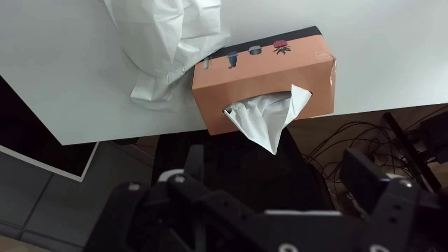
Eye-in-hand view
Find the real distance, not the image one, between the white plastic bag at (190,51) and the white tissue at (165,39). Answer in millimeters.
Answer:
56
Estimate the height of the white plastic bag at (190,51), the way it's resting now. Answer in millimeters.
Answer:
55
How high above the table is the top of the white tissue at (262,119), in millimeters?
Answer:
223
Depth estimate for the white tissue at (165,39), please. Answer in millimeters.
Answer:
432
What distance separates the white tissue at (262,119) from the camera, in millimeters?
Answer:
414
